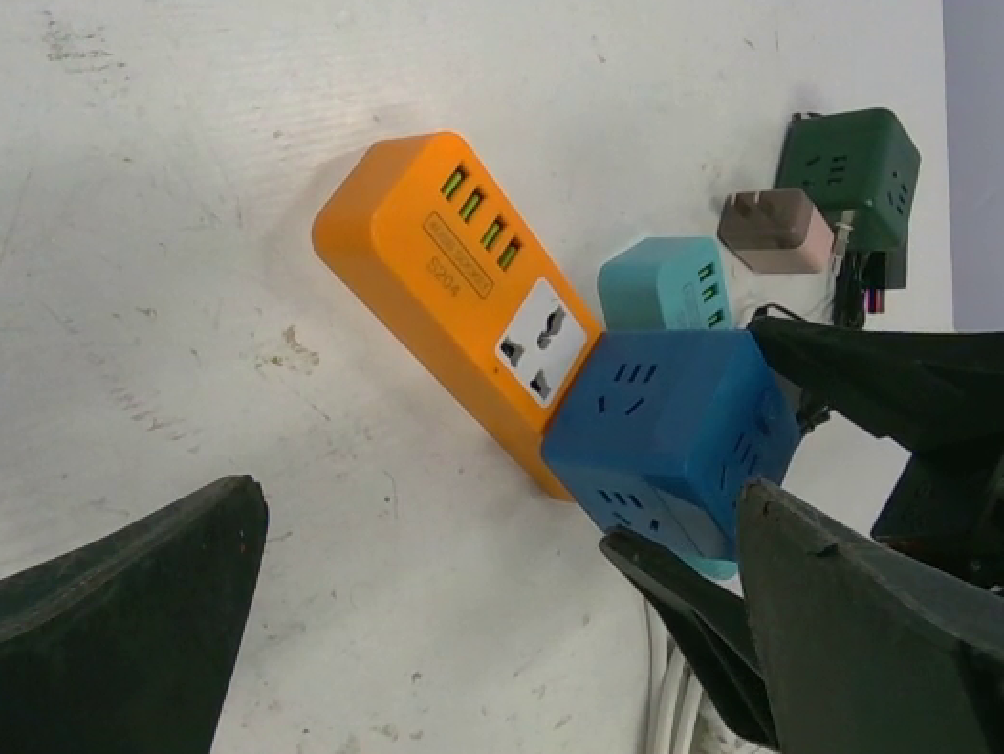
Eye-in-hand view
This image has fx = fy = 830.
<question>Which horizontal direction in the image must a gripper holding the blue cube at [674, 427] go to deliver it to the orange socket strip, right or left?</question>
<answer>left</answer>
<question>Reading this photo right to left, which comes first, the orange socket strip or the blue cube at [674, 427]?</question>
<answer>the blue cube</answer>
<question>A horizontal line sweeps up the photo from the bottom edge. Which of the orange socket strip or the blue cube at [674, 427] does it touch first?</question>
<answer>the blue cube</answer>
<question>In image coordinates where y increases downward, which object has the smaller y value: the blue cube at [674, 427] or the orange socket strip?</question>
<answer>the orange socket strip</answer>
